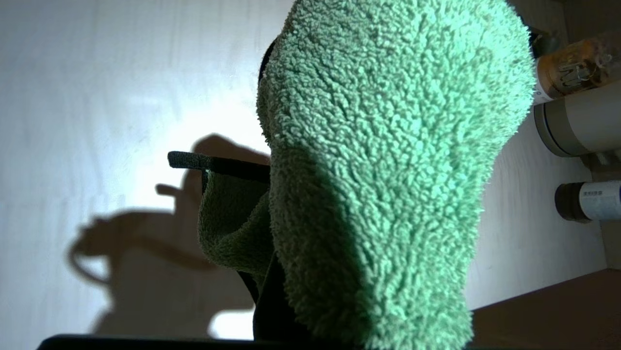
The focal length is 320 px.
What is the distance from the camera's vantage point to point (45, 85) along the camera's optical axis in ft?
0.929

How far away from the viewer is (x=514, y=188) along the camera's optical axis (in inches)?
20.81

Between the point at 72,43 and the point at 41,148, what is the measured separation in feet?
0.338

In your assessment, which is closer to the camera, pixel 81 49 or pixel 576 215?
pixel 81 49

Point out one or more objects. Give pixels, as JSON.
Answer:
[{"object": "cloth", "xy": [378, 170]}]

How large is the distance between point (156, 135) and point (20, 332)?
20.0 cm

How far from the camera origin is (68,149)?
28.5 cm

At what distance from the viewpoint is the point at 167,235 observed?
310mm

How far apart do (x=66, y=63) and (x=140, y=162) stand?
0.111m

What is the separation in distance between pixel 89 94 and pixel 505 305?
632 mm

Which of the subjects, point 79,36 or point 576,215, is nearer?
point 79,36

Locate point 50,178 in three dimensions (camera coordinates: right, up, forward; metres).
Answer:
(-0.233, 0.000, 0.277)

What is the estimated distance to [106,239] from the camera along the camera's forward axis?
28.9cm

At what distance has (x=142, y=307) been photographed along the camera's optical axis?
0.970 feet

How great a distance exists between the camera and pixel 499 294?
502 millimetres

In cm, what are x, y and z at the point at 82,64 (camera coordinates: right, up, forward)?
(-21.8, 10.8, 29.7)

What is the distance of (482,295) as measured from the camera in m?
0.485
